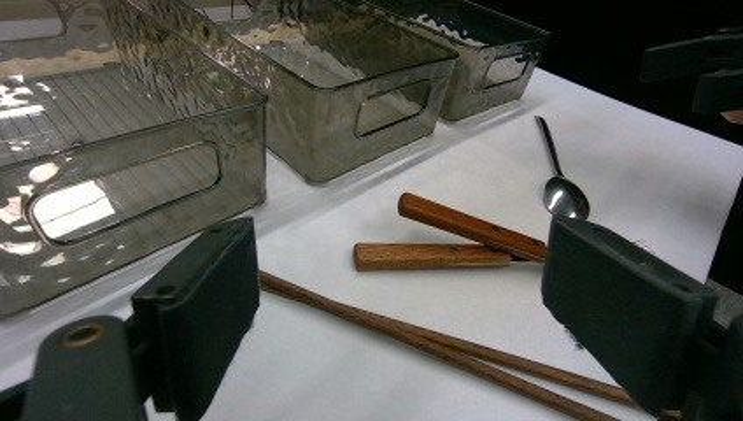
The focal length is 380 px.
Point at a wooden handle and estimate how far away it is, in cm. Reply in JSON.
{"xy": [377, 256], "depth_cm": 22.6}
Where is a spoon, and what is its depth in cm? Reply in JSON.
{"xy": [566, 200], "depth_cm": 31.3}
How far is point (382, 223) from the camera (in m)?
0.263
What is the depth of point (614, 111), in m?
0.484
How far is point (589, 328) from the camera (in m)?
0.082
